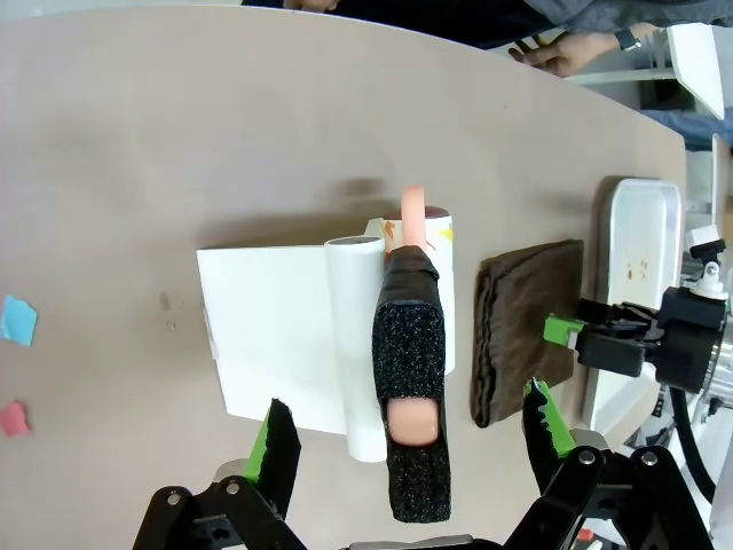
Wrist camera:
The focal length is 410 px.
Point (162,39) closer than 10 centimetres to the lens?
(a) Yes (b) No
(b)
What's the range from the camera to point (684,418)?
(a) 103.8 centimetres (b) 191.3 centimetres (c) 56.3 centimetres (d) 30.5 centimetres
(d)
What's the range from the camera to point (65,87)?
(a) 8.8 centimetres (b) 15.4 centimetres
(b)
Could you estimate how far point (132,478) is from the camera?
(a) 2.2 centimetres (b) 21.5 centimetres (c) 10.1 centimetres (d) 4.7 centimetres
(b)
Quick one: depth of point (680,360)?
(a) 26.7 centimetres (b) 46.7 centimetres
(a)
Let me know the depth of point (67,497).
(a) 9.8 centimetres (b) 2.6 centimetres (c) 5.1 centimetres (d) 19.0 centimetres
(d)
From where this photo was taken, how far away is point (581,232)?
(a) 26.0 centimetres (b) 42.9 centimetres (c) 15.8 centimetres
(b)
